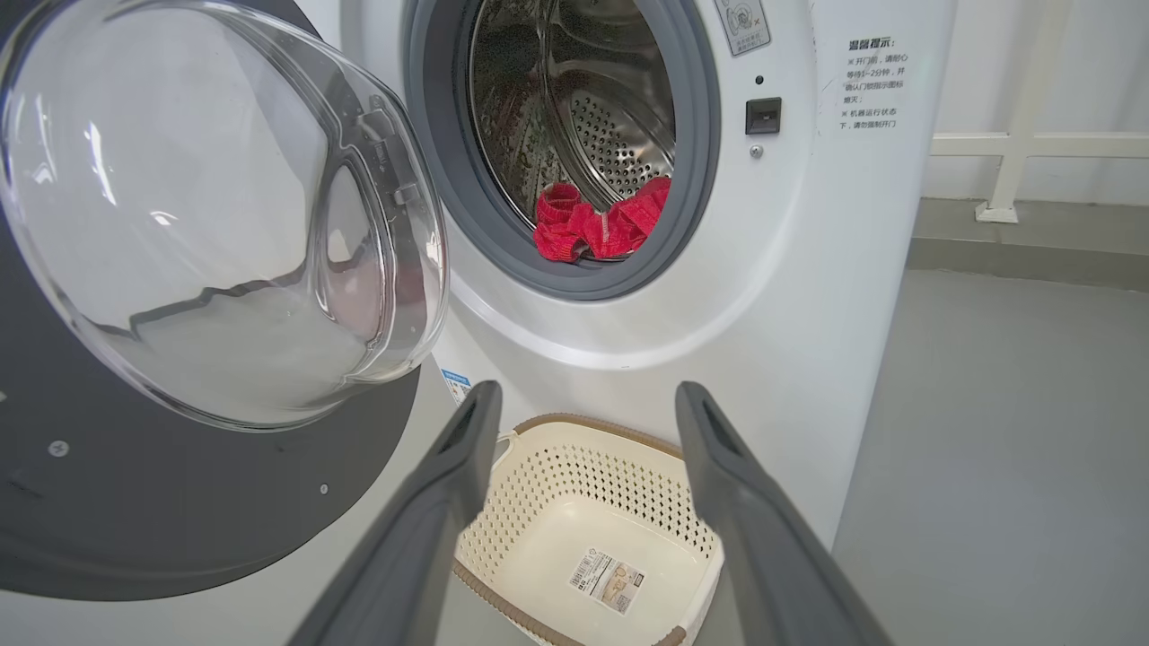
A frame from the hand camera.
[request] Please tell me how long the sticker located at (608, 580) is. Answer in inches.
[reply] close to 2.9 inches
